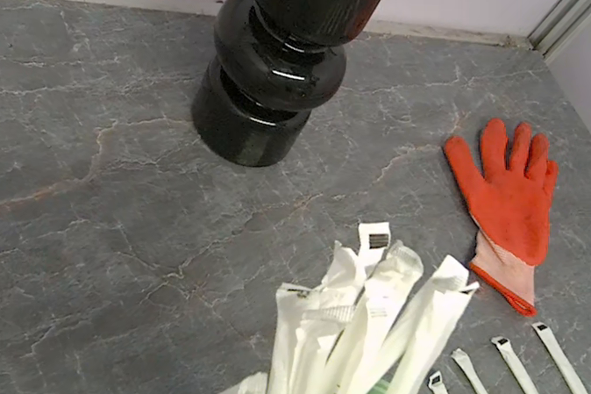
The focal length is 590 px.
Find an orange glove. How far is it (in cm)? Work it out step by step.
Location: (508, 190)
Edges: (492, 119), (535, 313)
Size in pixels = sqrt((535 - 492)^2 + (313 - 119)^2) = 199 px
Real size: about 20.4 cm
Distance from the camera = focal length * real size / size in pixels = 590 * 20.4 / 199 = 60.5 cm
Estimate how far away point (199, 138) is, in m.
0.483
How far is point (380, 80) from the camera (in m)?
0.625
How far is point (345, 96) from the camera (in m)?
0.588
